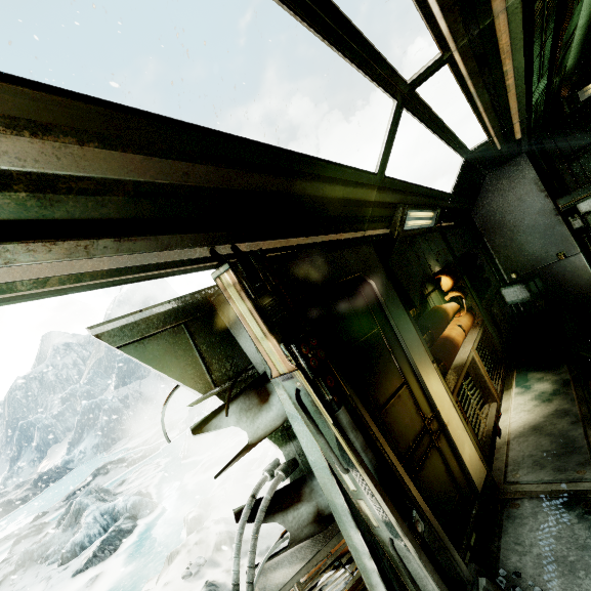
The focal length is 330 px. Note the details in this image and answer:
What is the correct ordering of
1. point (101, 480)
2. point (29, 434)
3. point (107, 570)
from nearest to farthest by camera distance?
point (107, 570), point (101, 480), point (29, 434)

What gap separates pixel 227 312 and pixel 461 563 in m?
2.06

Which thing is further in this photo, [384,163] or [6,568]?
[6,568]

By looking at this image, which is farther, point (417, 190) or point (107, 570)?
point (107, 570)

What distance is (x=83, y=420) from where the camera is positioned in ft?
125

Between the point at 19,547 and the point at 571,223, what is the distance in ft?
70.9

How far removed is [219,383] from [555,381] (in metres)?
4.74

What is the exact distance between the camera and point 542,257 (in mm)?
8311

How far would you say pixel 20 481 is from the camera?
35596mm

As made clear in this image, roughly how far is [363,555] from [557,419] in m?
3.21

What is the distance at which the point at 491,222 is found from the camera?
877cm

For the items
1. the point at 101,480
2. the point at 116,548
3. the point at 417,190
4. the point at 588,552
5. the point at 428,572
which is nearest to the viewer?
the point at 428,572

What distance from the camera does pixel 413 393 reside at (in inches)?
108

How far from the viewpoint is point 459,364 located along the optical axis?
4.19 m

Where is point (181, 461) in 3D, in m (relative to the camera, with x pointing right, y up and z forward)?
(-5.25, -7.66, 14.71)

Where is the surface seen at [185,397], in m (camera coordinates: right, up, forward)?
(-14.13, -13.22, 41.32)

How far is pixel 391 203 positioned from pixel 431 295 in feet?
6.41

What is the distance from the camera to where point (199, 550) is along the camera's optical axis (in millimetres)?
4256

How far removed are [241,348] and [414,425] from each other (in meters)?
1.49

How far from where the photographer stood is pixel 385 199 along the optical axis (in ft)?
11.4

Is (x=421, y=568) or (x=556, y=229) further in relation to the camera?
(x=556, y=229)

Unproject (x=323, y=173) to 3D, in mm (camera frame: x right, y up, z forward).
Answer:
(188, 840, 2308)

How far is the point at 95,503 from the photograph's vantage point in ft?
35.6
